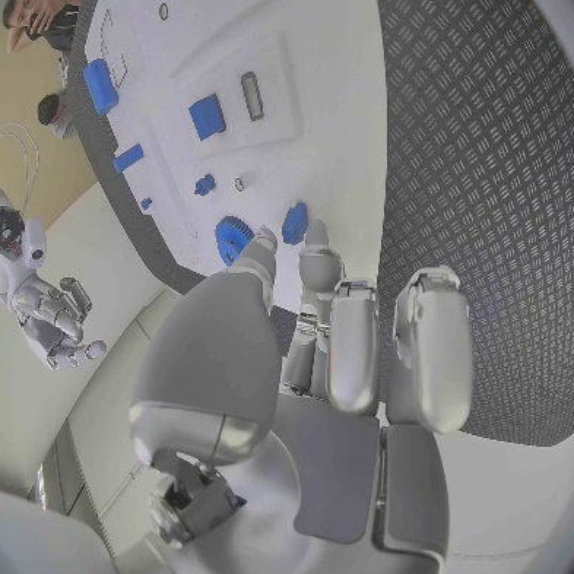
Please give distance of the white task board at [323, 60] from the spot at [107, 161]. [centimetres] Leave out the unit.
44.5
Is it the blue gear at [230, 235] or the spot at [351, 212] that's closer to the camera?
spot at [351, 212]
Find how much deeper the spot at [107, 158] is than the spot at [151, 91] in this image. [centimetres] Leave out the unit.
13.5
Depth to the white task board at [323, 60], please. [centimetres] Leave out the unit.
7.6
